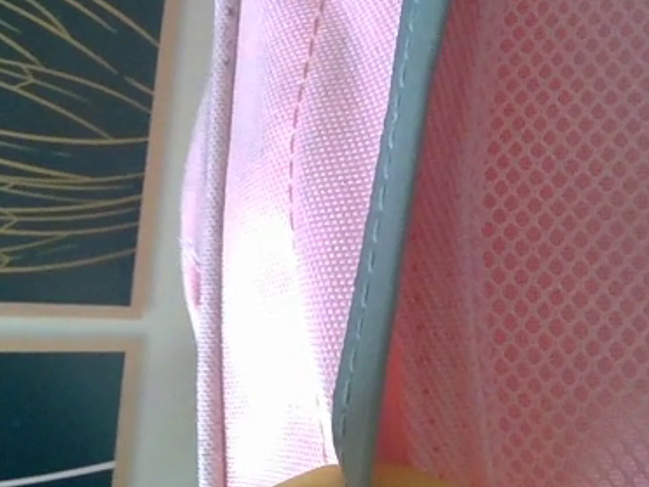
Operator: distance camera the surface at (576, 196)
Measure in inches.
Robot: 4.4 in
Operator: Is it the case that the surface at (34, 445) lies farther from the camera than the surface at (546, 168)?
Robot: Yes
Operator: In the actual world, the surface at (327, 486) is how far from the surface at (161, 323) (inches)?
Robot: 23.5 in
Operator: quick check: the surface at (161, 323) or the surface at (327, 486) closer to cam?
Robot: The surface at (327, 486)
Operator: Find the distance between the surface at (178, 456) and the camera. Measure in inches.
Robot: 26.7 in
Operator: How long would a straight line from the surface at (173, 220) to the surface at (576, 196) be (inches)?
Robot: 22.5 in
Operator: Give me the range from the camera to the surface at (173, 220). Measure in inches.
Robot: 25.6 in
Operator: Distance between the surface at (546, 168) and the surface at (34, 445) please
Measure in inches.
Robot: 24.1 in
